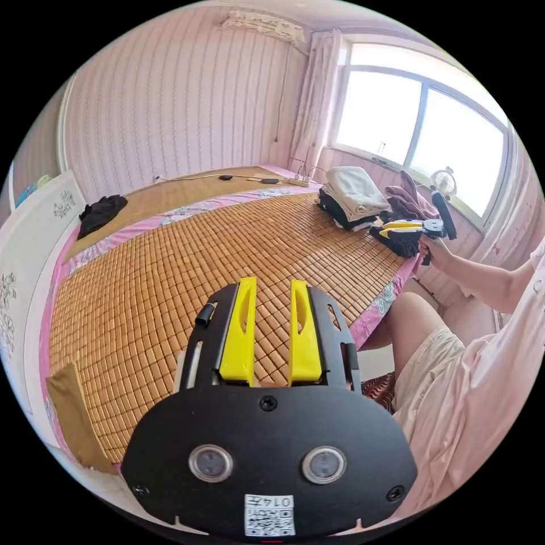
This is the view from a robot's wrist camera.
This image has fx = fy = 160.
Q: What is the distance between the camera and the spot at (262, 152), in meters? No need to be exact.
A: approx. 1.63 m
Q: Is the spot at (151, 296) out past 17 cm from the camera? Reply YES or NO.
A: YES
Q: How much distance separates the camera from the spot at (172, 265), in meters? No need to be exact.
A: approx. 0.49 m
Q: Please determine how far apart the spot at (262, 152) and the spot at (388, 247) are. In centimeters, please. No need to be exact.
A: approx. 185 cm
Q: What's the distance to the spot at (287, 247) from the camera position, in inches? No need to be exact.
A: approx. 24 in
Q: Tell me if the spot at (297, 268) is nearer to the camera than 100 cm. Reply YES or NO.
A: YES
